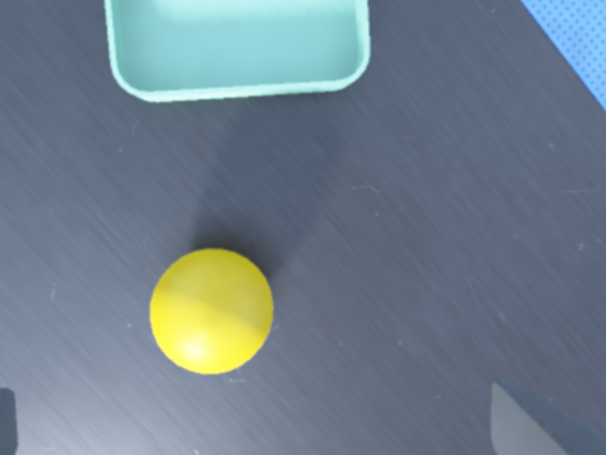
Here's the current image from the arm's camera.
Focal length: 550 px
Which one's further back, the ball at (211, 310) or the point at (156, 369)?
the point at (156, 369)
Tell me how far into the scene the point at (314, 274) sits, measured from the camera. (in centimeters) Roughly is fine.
~34 centimeters
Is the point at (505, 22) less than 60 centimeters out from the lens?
yes
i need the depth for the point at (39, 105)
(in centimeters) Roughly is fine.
~32 centimeters
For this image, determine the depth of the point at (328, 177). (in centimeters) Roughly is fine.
~34 centimeters
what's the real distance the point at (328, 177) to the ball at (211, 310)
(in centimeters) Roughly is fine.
~11 centimeters
